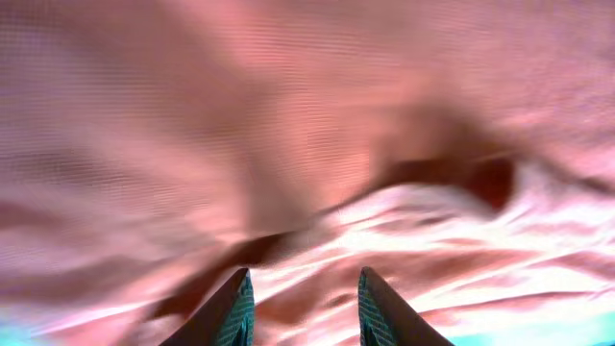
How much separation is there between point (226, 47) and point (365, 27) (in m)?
0.035

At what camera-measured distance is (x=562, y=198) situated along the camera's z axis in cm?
13.7

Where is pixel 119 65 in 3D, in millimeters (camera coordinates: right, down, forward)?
(-46, -26, 75)

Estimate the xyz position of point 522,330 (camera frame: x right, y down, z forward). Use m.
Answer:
(0.164, 0.120, 0.236)

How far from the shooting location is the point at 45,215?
9.9 cm

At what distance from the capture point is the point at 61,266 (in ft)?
0.377

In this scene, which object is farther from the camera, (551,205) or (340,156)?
(551,205)

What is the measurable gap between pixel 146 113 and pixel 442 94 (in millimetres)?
85

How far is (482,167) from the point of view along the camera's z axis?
11.6 cm

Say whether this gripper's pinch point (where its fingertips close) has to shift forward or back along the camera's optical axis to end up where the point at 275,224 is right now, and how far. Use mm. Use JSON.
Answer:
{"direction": "forward", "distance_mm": 23}

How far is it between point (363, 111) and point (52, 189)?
0.097m

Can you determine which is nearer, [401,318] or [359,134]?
[401,318]

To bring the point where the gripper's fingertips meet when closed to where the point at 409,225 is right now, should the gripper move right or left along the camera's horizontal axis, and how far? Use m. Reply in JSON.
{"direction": "right", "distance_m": 0.044}

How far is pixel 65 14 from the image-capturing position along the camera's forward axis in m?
0.069

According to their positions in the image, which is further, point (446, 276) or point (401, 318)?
point (446, 276)

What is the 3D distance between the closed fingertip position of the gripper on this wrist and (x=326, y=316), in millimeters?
89

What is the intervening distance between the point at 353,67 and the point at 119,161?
72mm

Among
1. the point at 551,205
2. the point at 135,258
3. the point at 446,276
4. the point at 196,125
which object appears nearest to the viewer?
the point at 196,125

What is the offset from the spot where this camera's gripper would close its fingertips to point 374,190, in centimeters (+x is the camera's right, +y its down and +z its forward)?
(2.5, -2.7, 1.9)

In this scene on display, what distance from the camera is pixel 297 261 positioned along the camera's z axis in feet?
0.442

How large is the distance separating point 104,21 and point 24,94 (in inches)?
1.16

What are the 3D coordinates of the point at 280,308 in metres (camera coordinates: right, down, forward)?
(-0.014, 0.068, 0.157)

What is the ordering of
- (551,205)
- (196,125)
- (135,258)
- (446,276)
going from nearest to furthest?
(196,125)
(135,258)
(551,205)
(446,276)

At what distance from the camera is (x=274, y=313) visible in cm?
16.0

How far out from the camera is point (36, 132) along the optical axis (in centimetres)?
8.2

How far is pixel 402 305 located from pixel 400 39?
0.066 meters

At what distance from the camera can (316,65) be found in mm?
82
